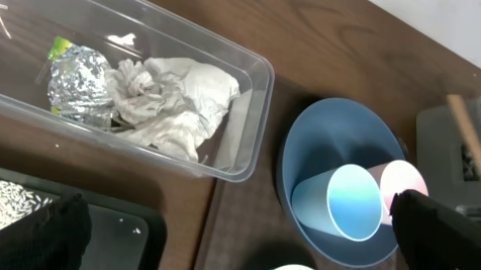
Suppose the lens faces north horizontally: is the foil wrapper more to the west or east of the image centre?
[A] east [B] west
B
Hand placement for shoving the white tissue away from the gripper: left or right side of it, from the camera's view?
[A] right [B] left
A
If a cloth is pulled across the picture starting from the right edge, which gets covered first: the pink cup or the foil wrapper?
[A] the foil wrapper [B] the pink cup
B
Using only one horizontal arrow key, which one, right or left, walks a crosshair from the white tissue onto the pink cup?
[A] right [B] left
A
